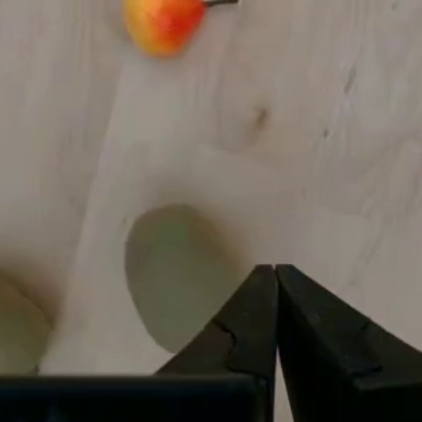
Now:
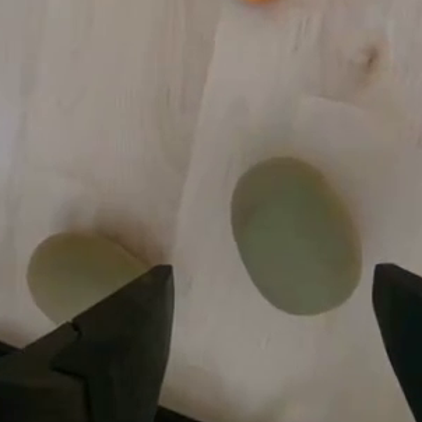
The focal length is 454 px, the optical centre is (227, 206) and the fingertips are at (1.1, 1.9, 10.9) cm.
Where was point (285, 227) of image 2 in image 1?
[176, 271]
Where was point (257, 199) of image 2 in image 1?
[152, 243]
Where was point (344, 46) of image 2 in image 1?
[238, 103]
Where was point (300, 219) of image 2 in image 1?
[191, 263]
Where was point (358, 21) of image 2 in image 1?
[251, 83]
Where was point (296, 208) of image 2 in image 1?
[188, 253]
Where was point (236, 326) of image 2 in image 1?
[128, 368]
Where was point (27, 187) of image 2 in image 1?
out of view
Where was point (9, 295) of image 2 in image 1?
out of view
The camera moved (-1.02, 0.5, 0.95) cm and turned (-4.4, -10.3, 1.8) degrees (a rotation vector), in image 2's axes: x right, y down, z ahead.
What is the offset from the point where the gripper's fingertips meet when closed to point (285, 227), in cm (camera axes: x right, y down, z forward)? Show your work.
Match in image 1: (176, 271)
Lens distortion: small
Without the rotation = (176, 271) rotated by (4.4, 10.3, -1.8) degrees = (259, 236)
Parallax in x = 259 − 285 = -26 px
Pixels from centre = 259 − 227 = 32 px
Depth = (focal length × move right − pixels from centre × move ahead) / parallax = (454 × (-1.02) − 32 × 0.95) / (-26) = (-463.08 − 30.4) / (-26) = -493.48 / (-26) = 19.0 cm
Right of the camera = (x − centre x) × depth / focal length = (285 − 227) × 19.0 / 454 = 2.4 cm
Down from the camera = (y − centre y) × depth / focal length = (227 − 206) × 19.0 / 454 = 0.9 cm
Offset = (right, down, depth) − fingertips = (2.4, 0.9, 19.0) − (1.1, 1.9, 10.9) = (1.3, -1.0, 8.1) cm
Between the fingers? no
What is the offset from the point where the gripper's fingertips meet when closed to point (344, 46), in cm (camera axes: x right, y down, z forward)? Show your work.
Match in image 1: (238, 103)
Lens distortion: small
Without the rotation = (238, 103) rotated by (4.4, 10.3, -1.8) degrees = (318, 61)
Parallax in x = 318 − 344 = -26 px
Pixels from centre = 318 − 227 = 91 px
Depth = (focal length × move right − pixels from centre × move ahead) / parallax = (454 × (-1.02) − 91 × 0.95) / (-26) = (-463.08 − 86.45) / (-26) = -549.53 / (-26) = 21.1 cm
Right of the camera = (x − centre x) × depth / focal length = (344 − 227) × 21.1 / 454 = 5.4 cm
Down from the camera = (y − centre y) × depth / focal length = (46 − 206) × 21.1 / 454 = -7.4 cm
Offset = (right, down, depth) − fingertips = (5.4, -7.4, 21.1) − (1.1, 1.9, 10.9) = (4.3, -9.3, 10.2) cm
Between the fingers? no
